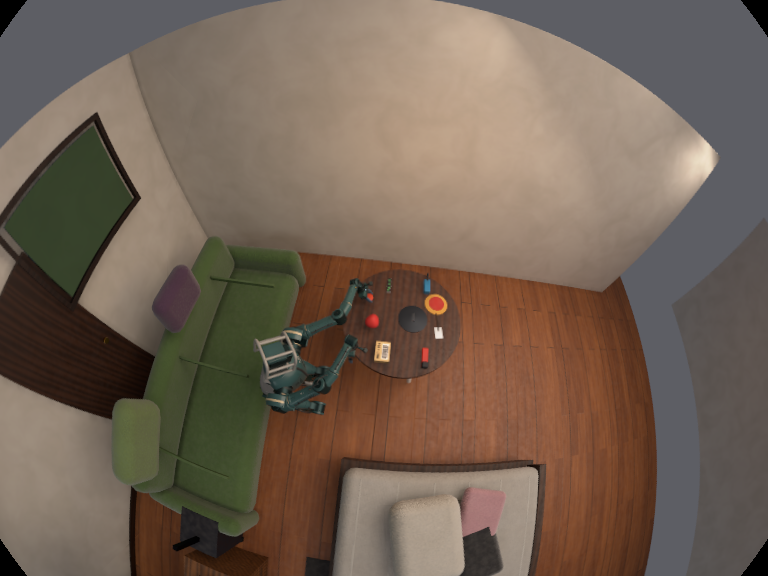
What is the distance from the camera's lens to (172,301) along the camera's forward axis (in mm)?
1544

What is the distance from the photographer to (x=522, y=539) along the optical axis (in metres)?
1.347

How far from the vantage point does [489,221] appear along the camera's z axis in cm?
255.5

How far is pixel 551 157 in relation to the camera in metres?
1.823

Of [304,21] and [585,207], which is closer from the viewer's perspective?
[304,21]

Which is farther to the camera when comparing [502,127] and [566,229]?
[566,229]

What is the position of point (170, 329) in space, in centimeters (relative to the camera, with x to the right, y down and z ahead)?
(-157.1, 30.5, 159.6)

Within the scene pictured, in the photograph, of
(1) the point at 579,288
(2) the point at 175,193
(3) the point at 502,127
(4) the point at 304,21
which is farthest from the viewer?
(1) the point at 579,288

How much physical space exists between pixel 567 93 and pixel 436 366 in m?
2.241

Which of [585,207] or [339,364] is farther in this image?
[585,207]

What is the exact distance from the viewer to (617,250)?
100.08 inches

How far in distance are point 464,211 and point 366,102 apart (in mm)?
1352

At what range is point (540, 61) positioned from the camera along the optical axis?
3.918 ft

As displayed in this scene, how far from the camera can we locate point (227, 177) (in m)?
2.308

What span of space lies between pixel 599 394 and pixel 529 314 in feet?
4.659

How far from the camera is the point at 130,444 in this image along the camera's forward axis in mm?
976

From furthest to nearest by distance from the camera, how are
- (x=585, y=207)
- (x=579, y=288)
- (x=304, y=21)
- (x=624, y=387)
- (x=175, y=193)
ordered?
(x=579, y=288) → (x=624, y=387) → (x=175, y=193) → (x=585, y=207) → (x=304, y=21)

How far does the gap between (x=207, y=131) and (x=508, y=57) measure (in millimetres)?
2475

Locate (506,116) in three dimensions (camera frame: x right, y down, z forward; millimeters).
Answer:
(901, -1262, 1624)

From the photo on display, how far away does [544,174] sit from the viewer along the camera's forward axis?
1979 millimetres

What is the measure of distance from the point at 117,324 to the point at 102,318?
0.205 m

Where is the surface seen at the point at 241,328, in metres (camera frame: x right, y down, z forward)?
(-1.335, 0.380, 2.338)

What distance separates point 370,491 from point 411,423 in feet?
2.738
